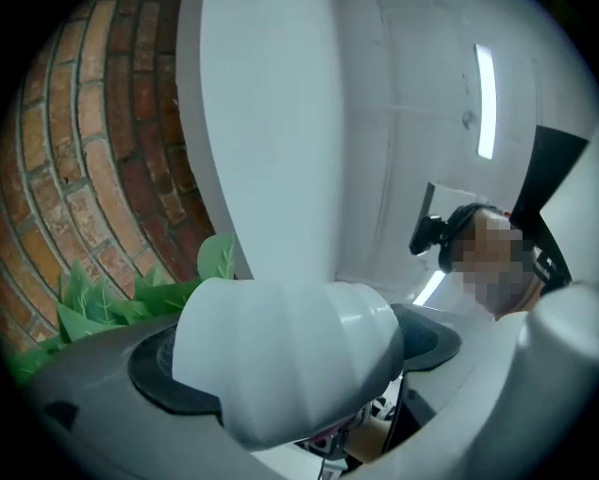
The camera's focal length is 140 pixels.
For this image, is the camera closer to point x=194, y=273 or not, when compared with point x=366, y=169?
(A) No
(B) Yes
(B) Yes

Depth check: which is nearer the camera, point x=376, y=241 or point x=269, y=218?
(A) point x=376, y=241
(B) point x=269, y=218
(B) point x=269, y=218

What's the distance from my viewpoint to point x=357, y=163?
(A) 1.4ft
(B) 2.2ft
(C) 3.3ft
(D) 5.1ft
(D) 5.1ft

